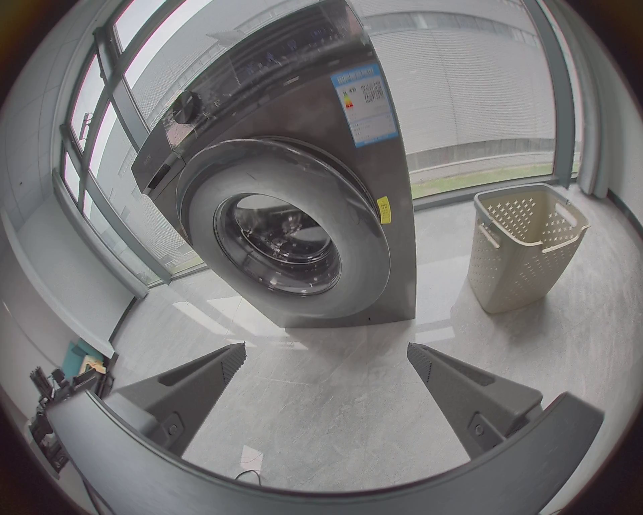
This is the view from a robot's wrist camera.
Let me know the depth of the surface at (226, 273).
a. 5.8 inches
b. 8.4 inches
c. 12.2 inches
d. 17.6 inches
d
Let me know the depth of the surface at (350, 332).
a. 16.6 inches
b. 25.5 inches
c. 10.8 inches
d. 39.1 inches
b
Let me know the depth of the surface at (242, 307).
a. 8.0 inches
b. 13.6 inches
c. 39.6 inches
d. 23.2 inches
c
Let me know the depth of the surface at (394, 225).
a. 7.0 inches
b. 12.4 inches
b
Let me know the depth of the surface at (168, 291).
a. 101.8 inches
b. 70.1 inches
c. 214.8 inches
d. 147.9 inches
b
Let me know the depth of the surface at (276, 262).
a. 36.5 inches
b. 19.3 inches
b
